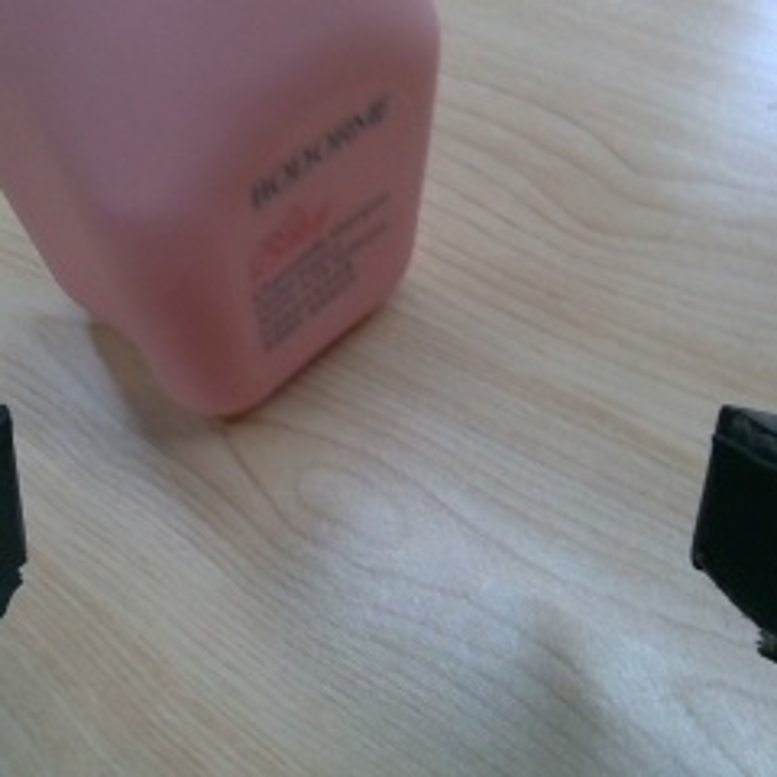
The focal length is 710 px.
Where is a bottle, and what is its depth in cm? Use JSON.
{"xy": [208, 179], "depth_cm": 9.9}
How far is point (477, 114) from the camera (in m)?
0.199
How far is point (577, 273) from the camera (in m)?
0.168
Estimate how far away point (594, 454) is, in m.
0.144
